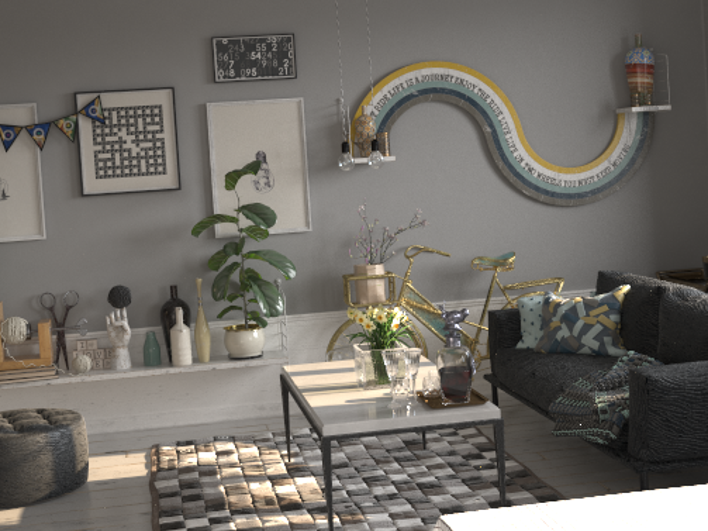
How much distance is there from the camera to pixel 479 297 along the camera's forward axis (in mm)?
7725

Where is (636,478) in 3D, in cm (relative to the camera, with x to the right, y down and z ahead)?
(128, 96, 569)

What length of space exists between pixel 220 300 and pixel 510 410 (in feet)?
5.99

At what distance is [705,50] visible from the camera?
783 cm

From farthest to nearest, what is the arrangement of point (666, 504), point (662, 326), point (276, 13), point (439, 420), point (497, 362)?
point (276, 13) > point (497, 362) > point (662, 326) > point (439, 420) > point (666, 504)

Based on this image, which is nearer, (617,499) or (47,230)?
(617,499)

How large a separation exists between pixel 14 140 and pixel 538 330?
10.4 ft

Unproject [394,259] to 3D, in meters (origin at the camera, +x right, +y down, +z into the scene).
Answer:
(0.25, -0.04, 7.62)

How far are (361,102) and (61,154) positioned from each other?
180cm

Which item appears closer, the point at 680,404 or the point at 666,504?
the point at 666,504

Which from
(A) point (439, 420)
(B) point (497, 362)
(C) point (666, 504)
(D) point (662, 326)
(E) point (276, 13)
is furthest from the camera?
(E) point (276, 13)

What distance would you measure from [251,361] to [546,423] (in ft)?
5.61

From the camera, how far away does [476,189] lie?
7.67m

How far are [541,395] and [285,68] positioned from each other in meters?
2.56

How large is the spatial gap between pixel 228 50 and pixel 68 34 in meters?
0.93

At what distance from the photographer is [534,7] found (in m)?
7.64

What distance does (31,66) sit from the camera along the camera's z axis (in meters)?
7.16

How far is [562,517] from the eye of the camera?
2579 mm

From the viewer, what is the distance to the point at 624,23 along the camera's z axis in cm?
774

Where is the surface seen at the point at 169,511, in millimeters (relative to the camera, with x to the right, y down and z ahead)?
(-813, 1083, 5560)

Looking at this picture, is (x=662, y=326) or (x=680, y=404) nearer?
(x=680, y=404)

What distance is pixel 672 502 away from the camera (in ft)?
8.65

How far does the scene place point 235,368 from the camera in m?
7.50
